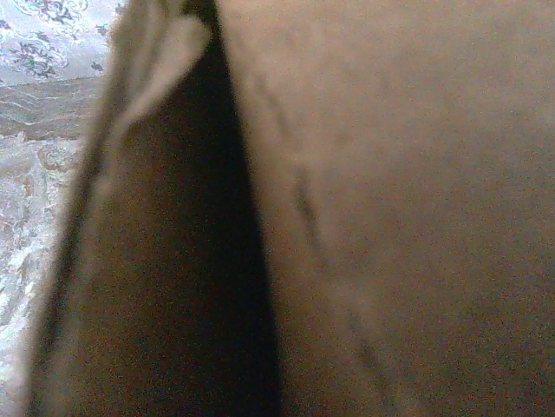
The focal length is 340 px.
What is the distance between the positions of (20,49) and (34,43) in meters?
0.02

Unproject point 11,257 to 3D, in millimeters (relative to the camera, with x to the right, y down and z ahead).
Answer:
(-263, 47, 328)

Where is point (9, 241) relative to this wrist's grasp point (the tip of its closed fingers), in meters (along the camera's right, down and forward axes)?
(-0.271, -0.002, 0.241)

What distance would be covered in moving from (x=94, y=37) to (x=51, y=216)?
7.53 inches

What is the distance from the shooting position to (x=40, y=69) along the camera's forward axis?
38.0 centimetres

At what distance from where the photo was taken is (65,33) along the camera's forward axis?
34.4 centimetres

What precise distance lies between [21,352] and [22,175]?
0.18 m

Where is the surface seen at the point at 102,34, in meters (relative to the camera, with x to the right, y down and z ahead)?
(-0.187, -0.182, 0.351)

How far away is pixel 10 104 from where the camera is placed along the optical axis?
1.276 feet

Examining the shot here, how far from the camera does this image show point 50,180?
0.36 metres

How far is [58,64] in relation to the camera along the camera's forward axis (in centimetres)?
37.8

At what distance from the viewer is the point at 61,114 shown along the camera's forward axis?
0.38 m

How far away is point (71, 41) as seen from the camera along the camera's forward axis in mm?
354

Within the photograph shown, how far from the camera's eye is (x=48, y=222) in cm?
34.0

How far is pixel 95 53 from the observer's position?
1.219 ft

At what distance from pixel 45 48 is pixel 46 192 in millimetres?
153

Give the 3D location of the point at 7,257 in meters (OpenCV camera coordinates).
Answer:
(-0.268, 0.047, 0.328)

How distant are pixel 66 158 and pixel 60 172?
0.67 inches

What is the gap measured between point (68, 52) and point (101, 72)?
0.124 feet
